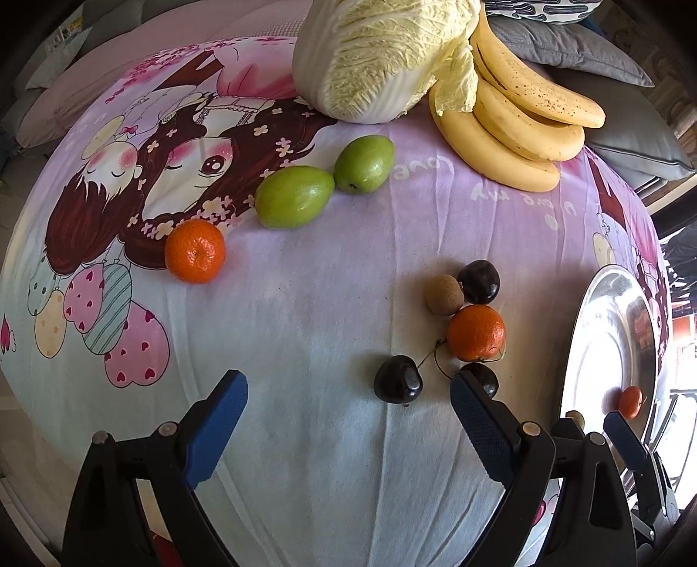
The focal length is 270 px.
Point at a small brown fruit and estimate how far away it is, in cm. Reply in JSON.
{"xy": [444, 294], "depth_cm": 15.5}
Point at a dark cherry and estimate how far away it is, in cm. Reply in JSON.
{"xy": [480, 280], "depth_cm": 15.8}
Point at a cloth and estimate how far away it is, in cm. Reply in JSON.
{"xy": [325, 475], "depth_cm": 14.0}
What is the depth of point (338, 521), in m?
0.131
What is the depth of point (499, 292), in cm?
17.5
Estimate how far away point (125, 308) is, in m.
0.149
